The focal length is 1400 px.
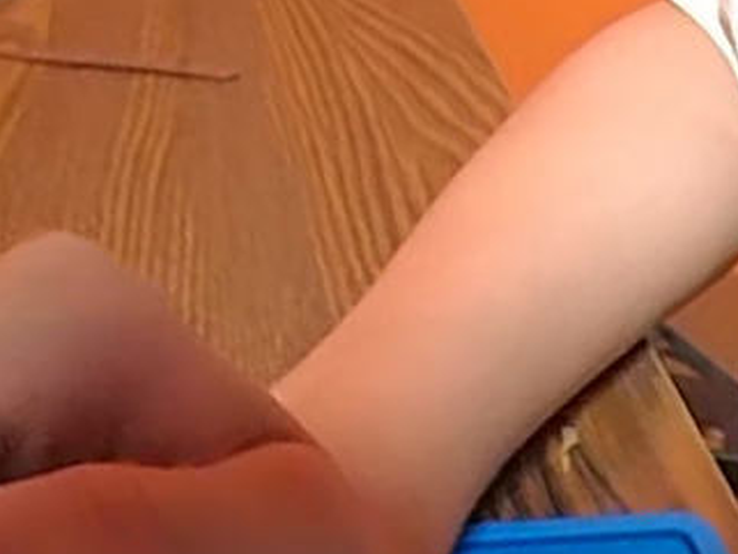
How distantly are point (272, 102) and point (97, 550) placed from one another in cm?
35.9

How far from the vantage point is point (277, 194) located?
40.7cm

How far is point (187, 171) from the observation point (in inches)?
16.67

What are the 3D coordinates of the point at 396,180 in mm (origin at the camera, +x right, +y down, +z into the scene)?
(8, -29, 421)

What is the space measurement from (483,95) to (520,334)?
23.7 centimetres

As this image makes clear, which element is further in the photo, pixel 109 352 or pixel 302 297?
pixel 302 297

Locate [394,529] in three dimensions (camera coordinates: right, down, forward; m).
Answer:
(0.004, 0.037, 0.204)

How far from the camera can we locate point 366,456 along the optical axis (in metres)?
0.216

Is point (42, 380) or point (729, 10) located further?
point (729, 10)

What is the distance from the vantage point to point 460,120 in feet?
1.521

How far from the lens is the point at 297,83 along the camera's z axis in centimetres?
49.2

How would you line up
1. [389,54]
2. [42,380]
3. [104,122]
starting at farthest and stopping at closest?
[389,54]
[104,122]
[42,380]

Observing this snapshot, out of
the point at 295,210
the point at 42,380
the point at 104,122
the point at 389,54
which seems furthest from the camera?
the point at 389,54

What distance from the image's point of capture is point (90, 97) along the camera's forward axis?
486mm

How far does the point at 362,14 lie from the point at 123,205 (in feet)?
0.658

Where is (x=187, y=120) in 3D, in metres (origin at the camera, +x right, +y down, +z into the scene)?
(-0.060, -0.052, 0.463)

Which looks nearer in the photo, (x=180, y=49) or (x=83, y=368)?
(x=83, y=368)

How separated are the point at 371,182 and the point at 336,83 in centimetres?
8.7

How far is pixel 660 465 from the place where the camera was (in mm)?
291

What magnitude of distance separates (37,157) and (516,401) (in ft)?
0.751

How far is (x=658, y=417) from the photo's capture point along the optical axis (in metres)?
0.308

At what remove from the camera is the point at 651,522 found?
265 millimetres
